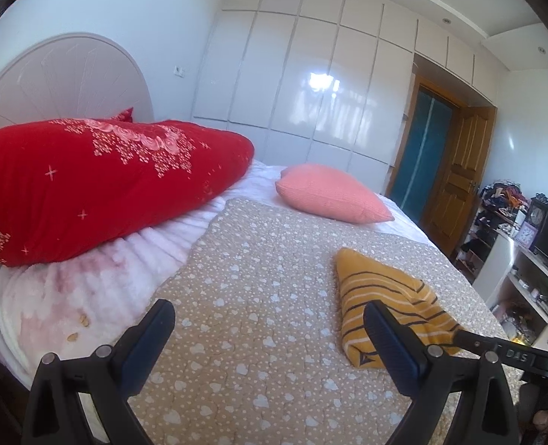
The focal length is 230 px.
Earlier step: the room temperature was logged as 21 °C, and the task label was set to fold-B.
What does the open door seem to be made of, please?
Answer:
Brown wood
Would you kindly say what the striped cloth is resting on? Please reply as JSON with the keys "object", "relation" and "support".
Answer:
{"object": "striped cloth", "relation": "on", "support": "bed"}
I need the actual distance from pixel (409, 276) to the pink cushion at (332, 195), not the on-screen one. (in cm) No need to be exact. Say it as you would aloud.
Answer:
Forty centimetres
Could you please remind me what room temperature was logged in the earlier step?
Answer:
The room temperature was logged as 21 °C.
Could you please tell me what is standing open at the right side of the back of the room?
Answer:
It is a brown door.
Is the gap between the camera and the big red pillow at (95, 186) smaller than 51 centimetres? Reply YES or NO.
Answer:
YES
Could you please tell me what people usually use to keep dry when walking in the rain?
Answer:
An umbrella or raincoat
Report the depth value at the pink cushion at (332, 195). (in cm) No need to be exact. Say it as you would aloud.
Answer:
Seventy-four centimetres
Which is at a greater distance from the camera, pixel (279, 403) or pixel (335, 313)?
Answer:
Pixel (335, 313)
